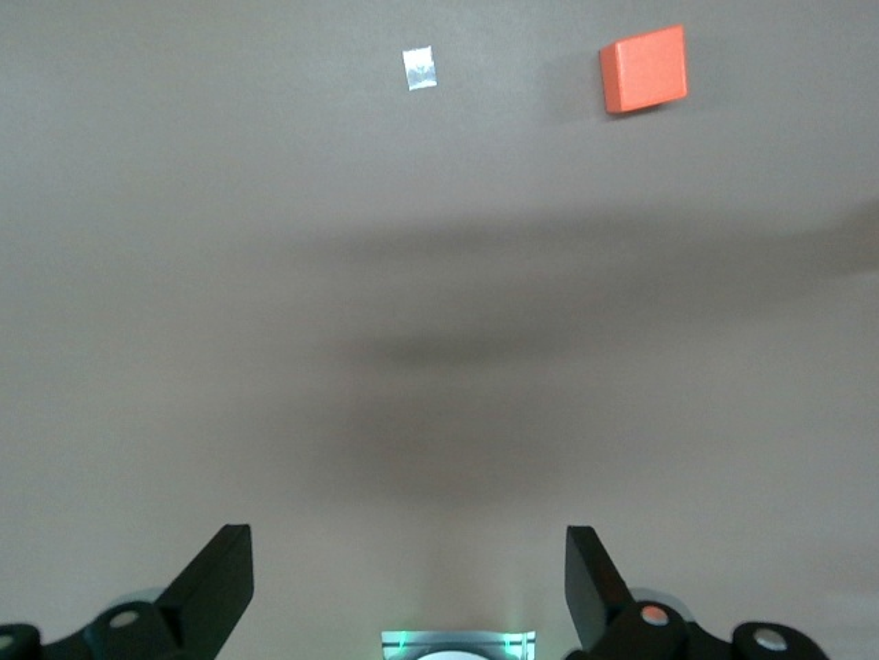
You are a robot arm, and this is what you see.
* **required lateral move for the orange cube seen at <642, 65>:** right
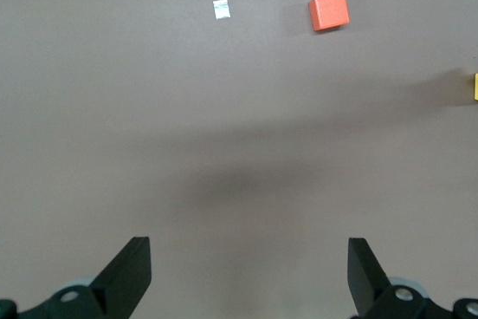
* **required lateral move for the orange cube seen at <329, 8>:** right
